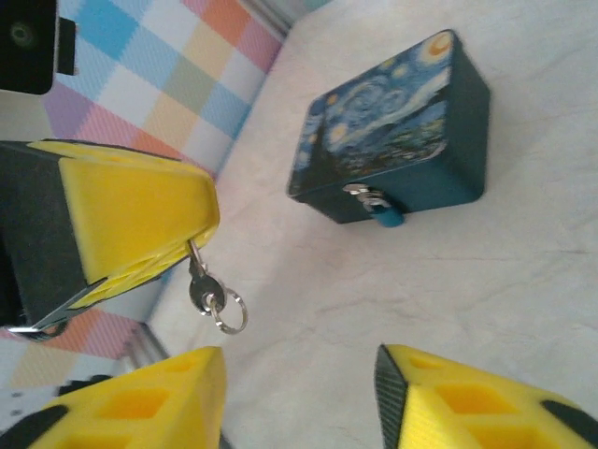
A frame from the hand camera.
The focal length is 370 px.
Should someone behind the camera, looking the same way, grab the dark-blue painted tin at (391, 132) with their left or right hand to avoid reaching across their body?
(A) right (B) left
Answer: (A) right
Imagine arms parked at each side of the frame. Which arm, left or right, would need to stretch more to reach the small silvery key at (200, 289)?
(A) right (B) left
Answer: (A) right
